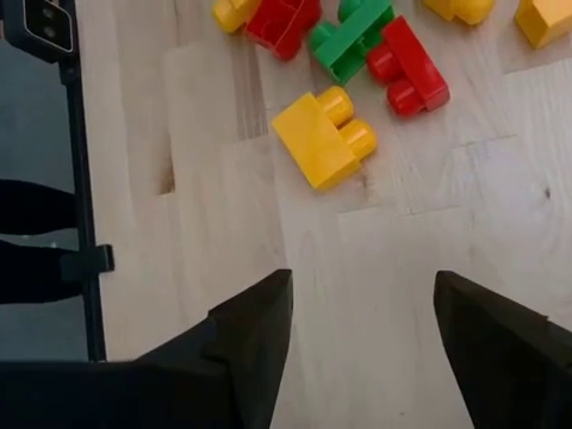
Question: Without touching the camera, which way should the smaller yellow block at (x=548, y=18) be moved sideways so that it's centred horizontally in the frame? Format: JSON
Answer: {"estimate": "left"}

Question: Which side of the image would the long green block at (x=342, y=43) move toward on its way to the smaller yellow block at (x=548, y=18), the left or the right? Format: JSON
Answer: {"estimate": "right"}

